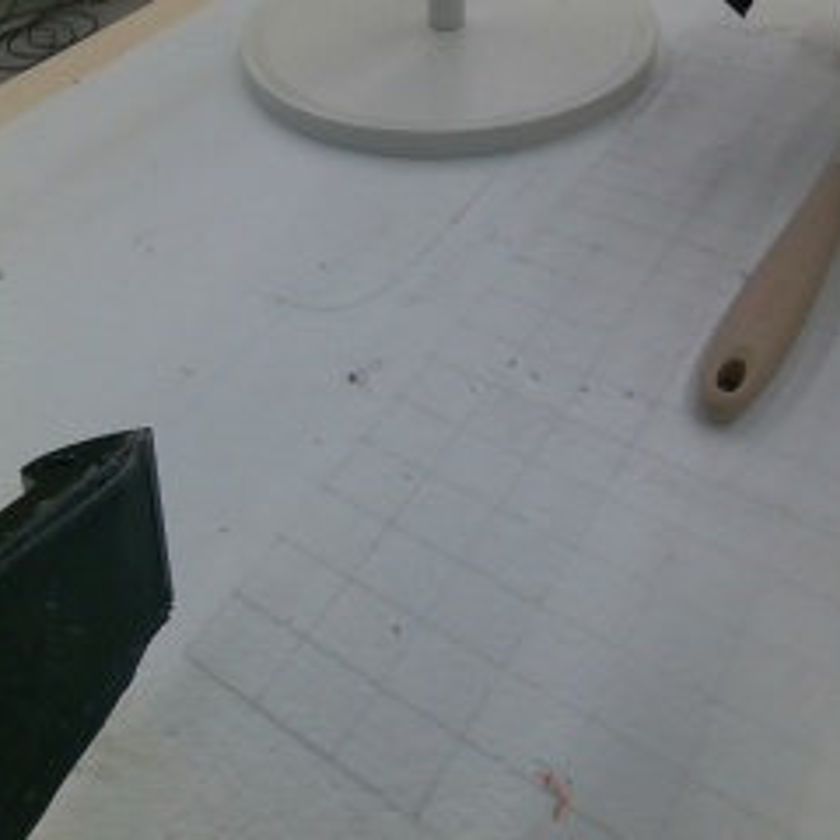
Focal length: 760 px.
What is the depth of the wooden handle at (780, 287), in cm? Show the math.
True size ≈ 2.0 cm
Edge pixels: (757, 272), (810, 307)
Size in the image = √((810 − 757)² + (307 − 272)²) = 64 px
Depth = focal length × true size ÷ size in the image = 760 × 2.0 ÷ 64 = 23.8 cm
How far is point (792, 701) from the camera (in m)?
0.180
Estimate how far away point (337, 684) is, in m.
0.186
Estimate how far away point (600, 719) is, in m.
0.178
